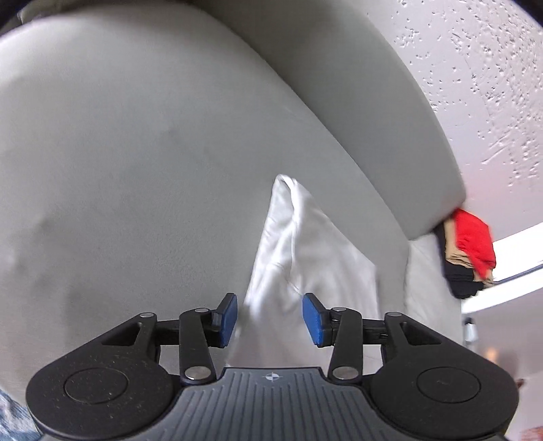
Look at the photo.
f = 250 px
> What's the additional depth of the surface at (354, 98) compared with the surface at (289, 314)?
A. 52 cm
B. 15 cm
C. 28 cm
C
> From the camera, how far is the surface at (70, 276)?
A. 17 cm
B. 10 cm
B
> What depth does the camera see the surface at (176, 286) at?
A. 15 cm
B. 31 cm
A
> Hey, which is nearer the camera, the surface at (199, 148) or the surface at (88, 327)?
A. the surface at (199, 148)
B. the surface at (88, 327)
B
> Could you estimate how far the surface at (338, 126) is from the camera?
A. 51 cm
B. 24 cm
A
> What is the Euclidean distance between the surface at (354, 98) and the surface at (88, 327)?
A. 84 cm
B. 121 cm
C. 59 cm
C
